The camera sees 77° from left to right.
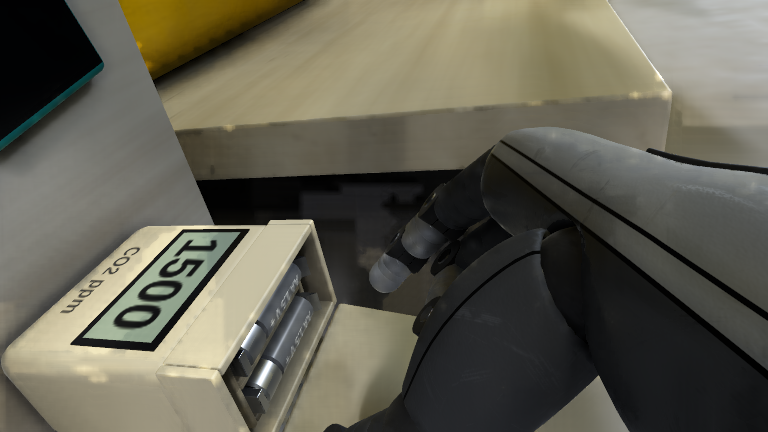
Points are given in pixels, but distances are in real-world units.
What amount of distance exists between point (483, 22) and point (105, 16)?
31.7 cm

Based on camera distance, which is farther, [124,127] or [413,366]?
[124,127]

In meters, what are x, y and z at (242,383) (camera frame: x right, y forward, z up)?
(-0.052, 0.177, -0.061)

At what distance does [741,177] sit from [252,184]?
55.1cm

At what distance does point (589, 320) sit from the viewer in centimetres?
7.4

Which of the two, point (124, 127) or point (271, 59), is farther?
point (271, 59)

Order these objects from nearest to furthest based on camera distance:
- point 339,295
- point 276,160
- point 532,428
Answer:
point 532,428 < point 276,160 < point 339,295

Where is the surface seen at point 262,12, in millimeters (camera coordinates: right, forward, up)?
(-151, 600, 252)

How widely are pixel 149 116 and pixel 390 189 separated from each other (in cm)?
28.4

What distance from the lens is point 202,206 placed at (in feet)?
0.985

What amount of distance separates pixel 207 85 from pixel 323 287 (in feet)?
0.877

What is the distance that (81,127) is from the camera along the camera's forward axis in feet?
0.720

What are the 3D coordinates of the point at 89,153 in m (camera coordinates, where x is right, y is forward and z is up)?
(-0.136, 0.223, 0.029)

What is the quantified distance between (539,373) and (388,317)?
157 mm

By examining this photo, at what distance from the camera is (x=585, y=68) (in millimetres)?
292

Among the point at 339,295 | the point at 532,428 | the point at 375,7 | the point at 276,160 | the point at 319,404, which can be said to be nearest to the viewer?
the point at 532,428

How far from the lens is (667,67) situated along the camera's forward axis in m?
0.664

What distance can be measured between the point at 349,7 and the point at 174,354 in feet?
1.941

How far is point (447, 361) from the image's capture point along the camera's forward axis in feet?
0.290

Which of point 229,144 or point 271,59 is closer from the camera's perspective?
point 229,144

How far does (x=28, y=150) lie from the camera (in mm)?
196

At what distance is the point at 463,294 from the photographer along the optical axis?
0.293 feet

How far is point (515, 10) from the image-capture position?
0.461 metres
